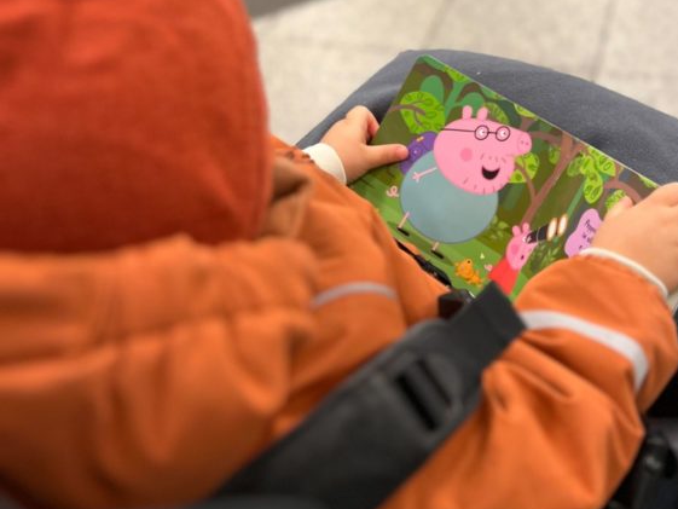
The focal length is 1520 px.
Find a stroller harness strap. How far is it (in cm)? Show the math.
Pixel: (386, 415)
Edges: (221, 495), (514, 311)
Span in pixels = sqrt((514 - 221)^2 + (495 - 311)^2) = 346 px
Real span: about 16.1 cm
Depth = focal length * real span / span in pixels = 1520 * 16.1 / 346 = 70.7 cm
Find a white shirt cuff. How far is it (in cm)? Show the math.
Pixel: (629, 265)
Edges: (587, 247), (666, 287)
Span in pixels = sqrt((666 - 587)^2 + (287 - 247)^2) = 89 px
Real span: about 4.8 cm
Depth = focal length * real span / span in pixels = 1520 * 4.8 / 89 = 82.0 cm
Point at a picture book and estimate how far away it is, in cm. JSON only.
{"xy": [487, 181], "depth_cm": 96.9}
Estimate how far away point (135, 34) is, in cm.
67.2
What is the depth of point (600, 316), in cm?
80.4
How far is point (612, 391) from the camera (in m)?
0.772
